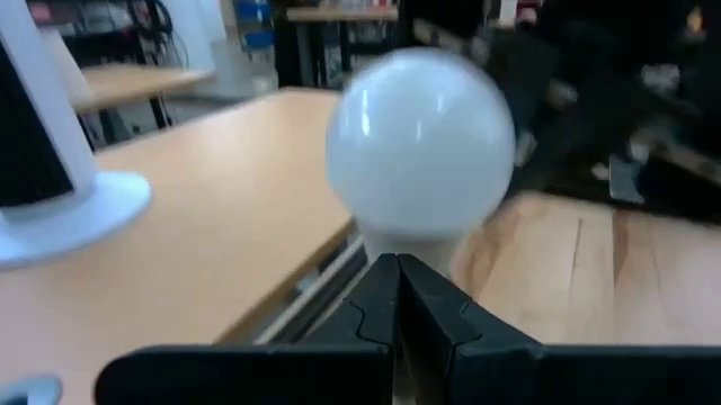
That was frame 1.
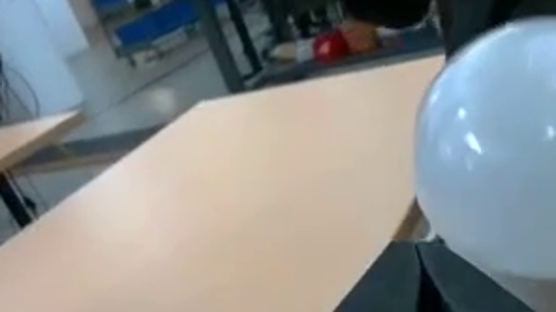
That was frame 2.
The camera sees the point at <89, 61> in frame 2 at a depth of 554.4 centimeters.
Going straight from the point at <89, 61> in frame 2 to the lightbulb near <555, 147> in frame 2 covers 573.4 centimeters.
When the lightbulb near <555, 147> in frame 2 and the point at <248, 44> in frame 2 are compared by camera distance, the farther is the point at <248, 44> in frame 2.
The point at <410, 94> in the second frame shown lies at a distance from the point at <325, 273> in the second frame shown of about 46.6 centimeters.
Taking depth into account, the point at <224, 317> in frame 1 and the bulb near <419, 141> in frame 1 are 37.7 centimeters apart.
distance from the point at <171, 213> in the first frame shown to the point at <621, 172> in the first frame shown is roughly 78.5 centimeters
